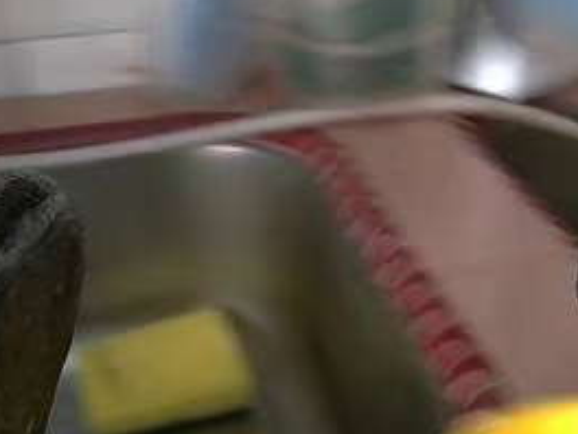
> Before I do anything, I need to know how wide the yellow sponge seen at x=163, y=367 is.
9.7 cm
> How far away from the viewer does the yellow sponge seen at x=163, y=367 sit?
51.7 cm
